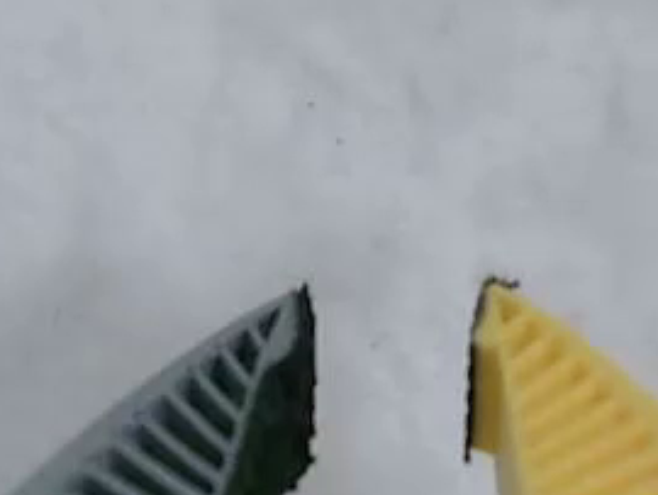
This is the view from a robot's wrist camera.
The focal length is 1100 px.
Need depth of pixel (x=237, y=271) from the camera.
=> 6.6 in from the camera.
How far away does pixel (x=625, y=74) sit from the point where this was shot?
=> 6.8 in, roughly.
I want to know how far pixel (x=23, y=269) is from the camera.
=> Depth: 6.7 in.
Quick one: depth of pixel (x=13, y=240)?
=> 6.8 in from the camera.
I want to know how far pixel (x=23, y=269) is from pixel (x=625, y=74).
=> It comes to 3.9 in.
